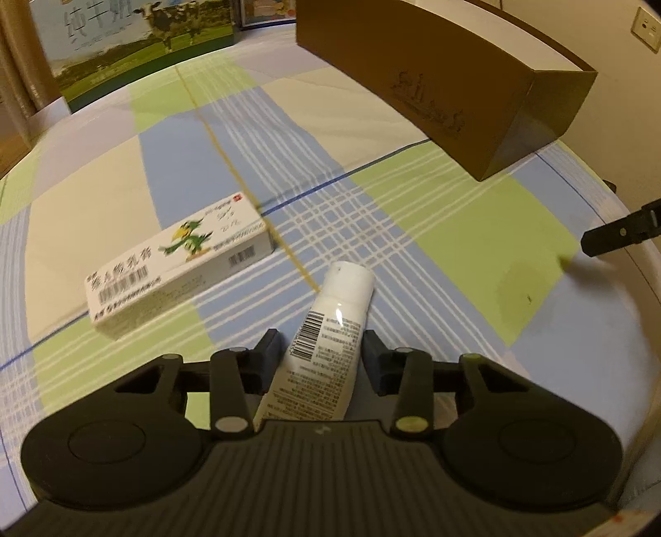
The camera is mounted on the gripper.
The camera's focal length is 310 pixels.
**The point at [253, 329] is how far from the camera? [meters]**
From the lens, the point at [253, 329] is about 0.172 m away.

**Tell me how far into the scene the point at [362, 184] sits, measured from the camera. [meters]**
The distance from the camera to the point at [362, 184] is 0.232 m.

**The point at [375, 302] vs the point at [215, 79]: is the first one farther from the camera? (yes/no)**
no

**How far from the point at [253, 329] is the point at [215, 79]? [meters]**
The straight-line distance between the point at [215, 79] and the point at [253, 329] is 0.312 m.

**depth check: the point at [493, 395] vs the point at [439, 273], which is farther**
When the point at [493, 395] and the point at [439, 273] are compared by camera distance, the farther is the point at [439, 273].

